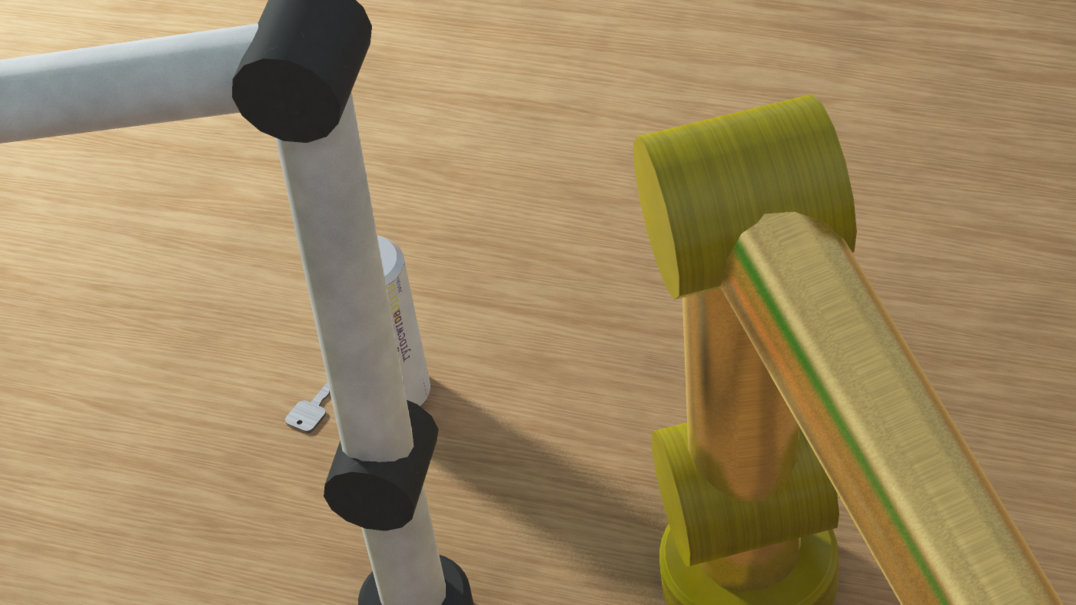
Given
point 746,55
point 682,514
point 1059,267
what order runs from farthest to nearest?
point 746,55
point 1059,267
point 682,514

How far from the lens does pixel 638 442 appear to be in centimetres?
154.9

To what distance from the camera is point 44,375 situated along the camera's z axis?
164.8 centimetres

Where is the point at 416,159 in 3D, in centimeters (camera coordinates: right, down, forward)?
(-9.2, -10.9, 176.3)

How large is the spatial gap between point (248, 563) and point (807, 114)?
0.557 metres

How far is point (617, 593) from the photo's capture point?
1.466 metres

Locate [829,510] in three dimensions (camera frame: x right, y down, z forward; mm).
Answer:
(171, 122, 1358)

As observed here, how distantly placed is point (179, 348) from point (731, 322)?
22.62 inches

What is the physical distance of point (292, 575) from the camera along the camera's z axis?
1503 millimetres

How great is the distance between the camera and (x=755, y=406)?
1266 millimetres

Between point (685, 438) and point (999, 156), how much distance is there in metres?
0.463

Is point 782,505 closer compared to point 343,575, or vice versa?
point 782,505

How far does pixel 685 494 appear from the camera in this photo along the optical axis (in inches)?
52.80

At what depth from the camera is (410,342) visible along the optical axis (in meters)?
1.542

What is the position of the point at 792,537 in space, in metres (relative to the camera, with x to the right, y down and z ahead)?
(0.151, 0.140, 1.373)

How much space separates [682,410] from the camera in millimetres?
1565

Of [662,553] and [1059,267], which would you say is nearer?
[662,553]

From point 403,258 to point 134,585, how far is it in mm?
277

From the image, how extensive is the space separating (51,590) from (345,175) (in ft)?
1.618

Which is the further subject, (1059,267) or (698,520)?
(1059,267)

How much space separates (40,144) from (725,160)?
84.4cm

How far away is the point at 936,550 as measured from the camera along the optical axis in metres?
1.061

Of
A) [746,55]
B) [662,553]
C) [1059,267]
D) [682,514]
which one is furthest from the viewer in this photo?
[746,55]
